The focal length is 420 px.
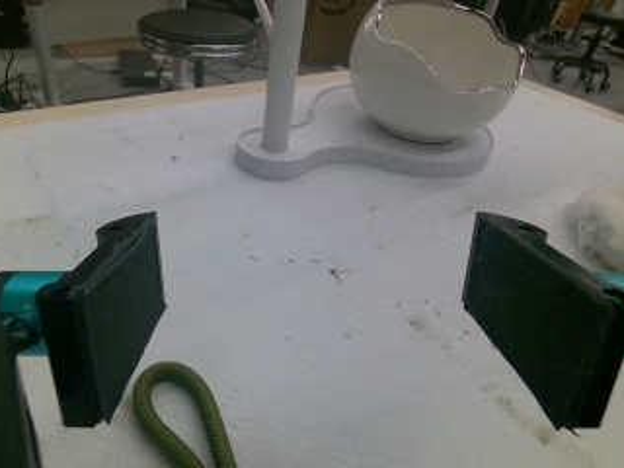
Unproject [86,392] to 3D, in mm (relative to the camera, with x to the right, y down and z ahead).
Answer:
(-38, 27, 68)

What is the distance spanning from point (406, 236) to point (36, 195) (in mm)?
237

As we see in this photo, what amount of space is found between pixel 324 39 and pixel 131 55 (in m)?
1.144

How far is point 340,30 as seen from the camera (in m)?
2.588

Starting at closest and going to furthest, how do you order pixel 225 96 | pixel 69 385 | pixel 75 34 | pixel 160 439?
pixel 69 385
pixel 160 439
pixel 225 96
pixel 75 34

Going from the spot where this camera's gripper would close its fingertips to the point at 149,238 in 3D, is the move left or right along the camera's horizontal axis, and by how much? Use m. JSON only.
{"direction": "left", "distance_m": 0.036}

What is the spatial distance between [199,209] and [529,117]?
41.9cm

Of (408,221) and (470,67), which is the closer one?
(408,221)

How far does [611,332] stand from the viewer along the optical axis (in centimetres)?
7.0

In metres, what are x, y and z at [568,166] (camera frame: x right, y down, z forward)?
(0.238, -0.063, 0.413)

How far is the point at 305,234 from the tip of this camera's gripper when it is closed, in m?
0.152

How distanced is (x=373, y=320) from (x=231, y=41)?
1.015m

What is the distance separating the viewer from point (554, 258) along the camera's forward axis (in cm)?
8.4

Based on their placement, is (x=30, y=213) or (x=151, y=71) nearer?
(x=30, y=213)

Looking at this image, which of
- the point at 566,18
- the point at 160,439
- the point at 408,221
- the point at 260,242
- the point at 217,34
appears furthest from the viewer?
the point at 566,18

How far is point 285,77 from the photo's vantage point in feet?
0.938

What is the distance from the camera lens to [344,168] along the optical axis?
13.41 inches

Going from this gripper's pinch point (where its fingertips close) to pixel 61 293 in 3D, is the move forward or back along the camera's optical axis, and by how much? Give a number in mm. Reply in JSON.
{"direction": "back", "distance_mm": 49}

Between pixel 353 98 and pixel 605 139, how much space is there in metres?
0.288

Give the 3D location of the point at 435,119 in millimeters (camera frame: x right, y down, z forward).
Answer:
(94, -87, 331)

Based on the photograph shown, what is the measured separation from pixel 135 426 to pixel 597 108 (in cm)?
67.1

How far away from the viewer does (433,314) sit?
230 mm

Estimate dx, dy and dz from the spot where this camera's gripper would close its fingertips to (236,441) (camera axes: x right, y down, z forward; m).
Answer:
(-0.029, 0.071, 0.044)

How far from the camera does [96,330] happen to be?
0.069 m

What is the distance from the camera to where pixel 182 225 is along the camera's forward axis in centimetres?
25.3

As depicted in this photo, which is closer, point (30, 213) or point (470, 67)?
point (30, 213)

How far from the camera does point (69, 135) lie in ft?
1.027
